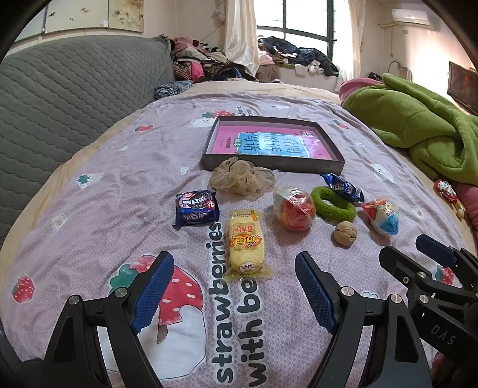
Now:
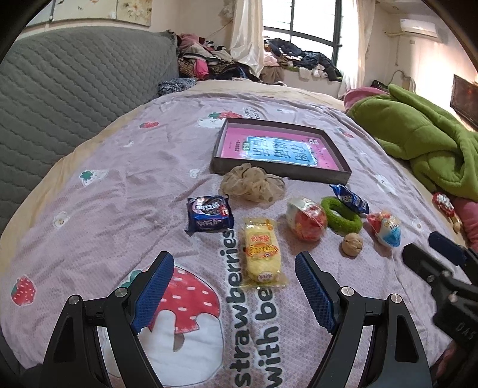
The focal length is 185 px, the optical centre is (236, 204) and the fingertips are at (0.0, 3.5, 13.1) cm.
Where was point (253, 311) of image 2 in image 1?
[235, 303]
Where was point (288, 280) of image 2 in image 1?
[274, 271]
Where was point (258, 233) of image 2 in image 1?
[242, 224]
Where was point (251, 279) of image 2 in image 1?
[233, 270]
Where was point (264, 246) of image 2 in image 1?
[247, 237]
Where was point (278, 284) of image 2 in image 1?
[262, 276]
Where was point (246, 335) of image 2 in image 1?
[229, 328]
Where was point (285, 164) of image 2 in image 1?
[275, 157]
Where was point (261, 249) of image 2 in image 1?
[244, 239]
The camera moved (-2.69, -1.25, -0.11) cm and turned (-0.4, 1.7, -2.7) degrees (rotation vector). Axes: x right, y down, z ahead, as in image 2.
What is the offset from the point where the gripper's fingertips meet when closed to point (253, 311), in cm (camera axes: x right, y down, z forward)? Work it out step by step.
Same point in image 1: (235, 303)
Lens distortion: too large to triangulate
Estimated depth ≈ 16.6 cm
Right of the camera ≈ 1.7 cm
Down from the camera ≈ 11.0 cm
Offset = (right, down, depth) - fingertips = (1.7, 11.0, 16.6) - (0.0, 3.5, 13.1) = (1.7, 7.5, 3.5) cm
Between the fingers? no
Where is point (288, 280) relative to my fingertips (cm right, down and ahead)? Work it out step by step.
Same point in image 1: (274, 271)
Lens distortion: too large to triangulate
Estimated depth ≈ 18.9 cm
Right of the camera ≈ 5.8 cm
Down from the camera ≈ 8.5 cm
Offset = (right, down, depth) - fingertips = (5.8, 8.5, 18.9) - (0.0, 3.5, 13.1) = (5.8, 5.0, 5.8) cm
Between the fingers? no
